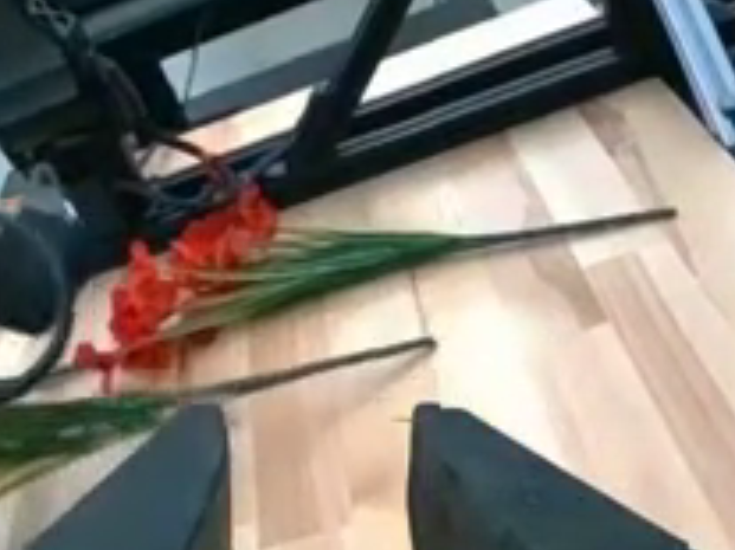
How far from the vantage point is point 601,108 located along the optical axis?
0.729 m

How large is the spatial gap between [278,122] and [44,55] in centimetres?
22.0

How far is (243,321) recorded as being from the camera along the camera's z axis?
0.656 m

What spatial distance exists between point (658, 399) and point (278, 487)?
0.560 feet

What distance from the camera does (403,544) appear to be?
0.481 meters

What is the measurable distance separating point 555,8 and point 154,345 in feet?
1.348

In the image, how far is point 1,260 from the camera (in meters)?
0.475

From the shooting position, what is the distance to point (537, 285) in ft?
1.967

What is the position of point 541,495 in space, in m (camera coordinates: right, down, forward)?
(0.012, 0.016, 0.087)

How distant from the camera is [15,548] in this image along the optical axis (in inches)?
21.61

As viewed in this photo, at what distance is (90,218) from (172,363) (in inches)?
6.24

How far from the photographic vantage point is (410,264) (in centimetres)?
65.2

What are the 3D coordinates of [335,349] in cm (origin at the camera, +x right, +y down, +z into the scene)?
(-1.9, 3.9, 60.8)

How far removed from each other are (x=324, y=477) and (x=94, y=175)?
1.018 feet

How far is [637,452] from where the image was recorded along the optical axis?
48.5 centimetres

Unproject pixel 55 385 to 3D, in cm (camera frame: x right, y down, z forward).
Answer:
(-18.4, 6.5, 65.9)

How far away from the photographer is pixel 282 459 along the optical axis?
547 mm

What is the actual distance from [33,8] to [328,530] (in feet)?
1.217
